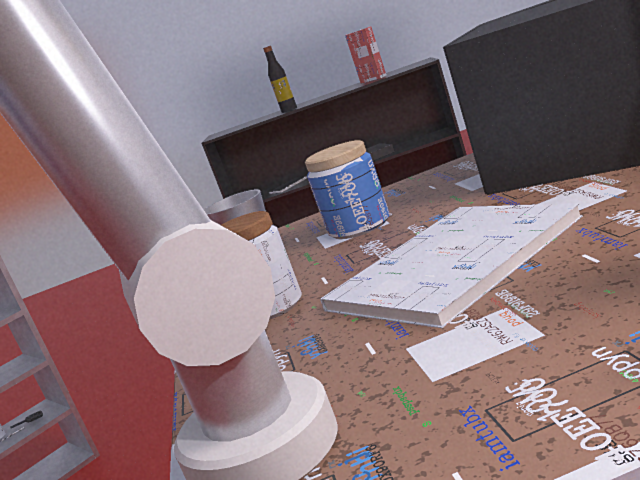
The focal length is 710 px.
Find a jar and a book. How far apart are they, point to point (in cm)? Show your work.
Jar: at (347, 190), depth ≈ 89.5 cm
Book: at (451, 263), depth ≈ 67.9 cm
Offset in the image plane ≈ 12.5 cm
Depth offset = 89.5 - 67.9 = 21.6 cm
Distance = √(offset in the image plane² + depth offset²) = √(12.5² + 21.6²) = 25.0 cm
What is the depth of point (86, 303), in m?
4.235
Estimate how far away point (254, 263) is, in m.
0.429
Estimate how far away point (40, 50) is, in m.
0.383
